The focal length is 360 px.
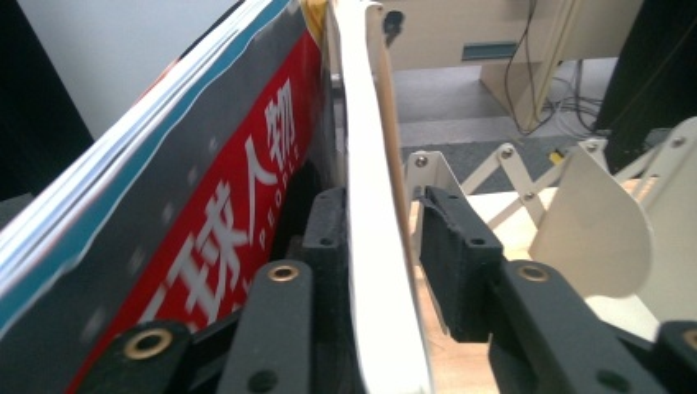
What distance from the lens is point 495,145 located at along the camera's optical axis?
62.31 inches

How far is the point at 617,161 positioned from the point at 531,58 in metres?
0.528

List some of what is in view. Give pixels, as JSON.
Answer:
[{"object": "thin white book", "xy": [370, 164]}]

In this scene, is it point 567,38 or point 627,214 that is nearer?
point 627,214

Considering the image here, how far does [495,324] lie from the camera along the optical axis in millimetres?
74

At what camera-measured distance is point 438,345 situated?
0.309m

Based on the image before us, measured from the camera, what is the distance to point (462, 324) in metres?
0.080

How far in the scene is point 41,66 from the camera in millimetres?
1032

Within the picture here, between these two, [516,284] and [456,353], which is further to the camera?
[456,353]

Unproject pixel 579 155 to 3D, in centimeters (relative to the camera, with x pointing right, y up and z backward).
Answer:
(17.3, 3.2, -26.6)

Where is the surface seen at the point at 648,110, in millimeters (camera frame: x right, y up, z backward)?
(1042, 301, -1233)

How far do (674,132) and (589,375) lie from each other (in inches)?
12.31

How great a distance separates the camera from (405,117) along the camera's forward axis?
5.796 ft

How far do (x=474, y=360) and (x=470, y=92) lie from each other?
1.863m

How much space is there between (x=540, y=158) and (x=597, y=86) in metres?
0.657

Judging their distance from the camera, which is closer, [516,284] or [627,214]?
[516,284]

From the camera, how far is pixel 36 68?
3.388ft

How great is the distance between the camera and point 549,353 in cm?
5.4
